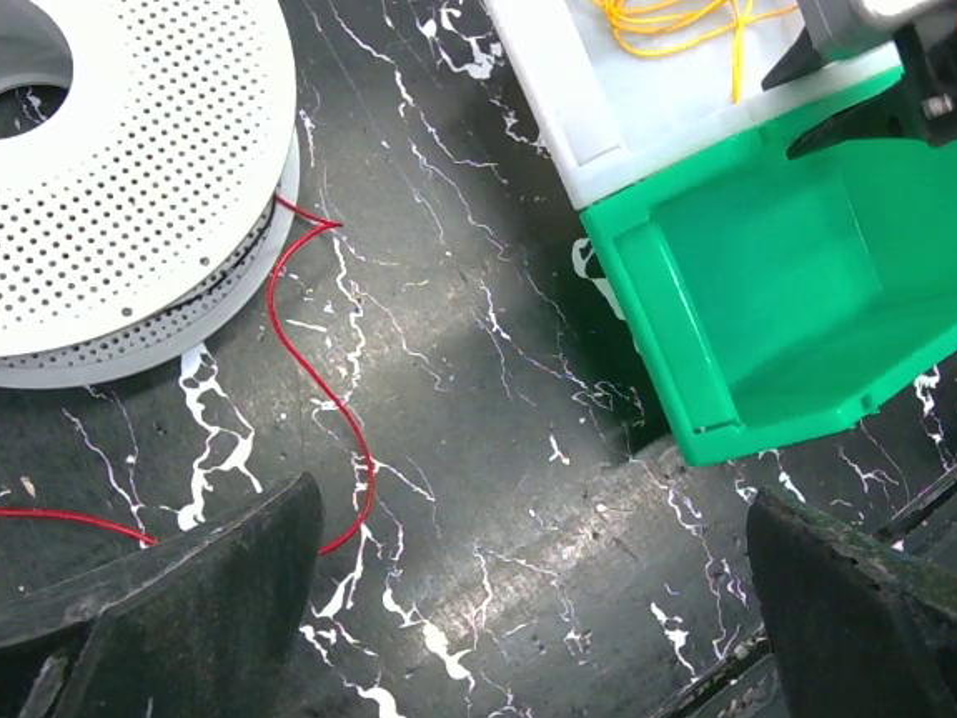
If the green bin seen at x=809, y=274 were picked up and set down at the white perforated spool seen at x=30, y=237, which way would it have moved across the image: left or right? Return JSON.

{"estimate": "left"}

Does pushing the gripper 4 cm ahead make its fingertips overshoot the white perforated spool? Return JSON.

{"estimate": false}

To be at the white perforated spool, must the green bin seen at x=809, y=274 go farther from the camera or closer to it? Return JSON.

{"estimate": "closer"}

